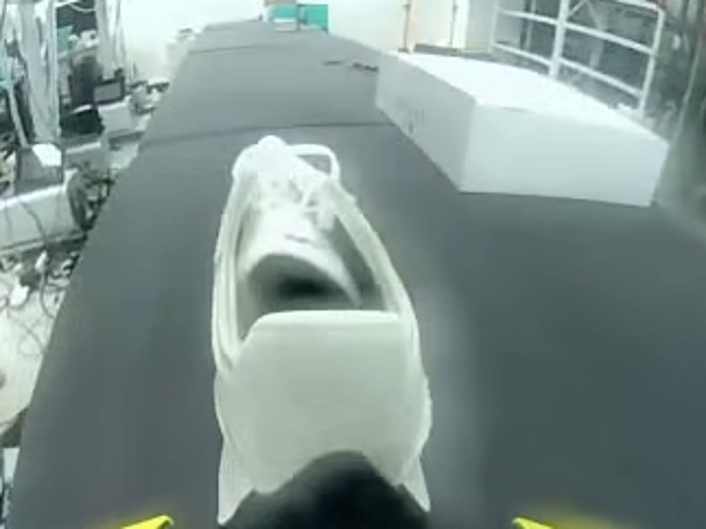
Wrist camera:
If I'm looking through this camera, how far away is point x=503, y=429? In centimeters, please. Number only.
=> 22.4
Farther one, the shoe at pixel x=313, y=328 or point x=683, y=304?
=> point x=683, y=304
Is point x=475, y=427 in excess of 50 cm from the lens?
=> No.
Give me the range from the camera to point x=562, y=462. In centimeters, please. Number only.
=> 20.6
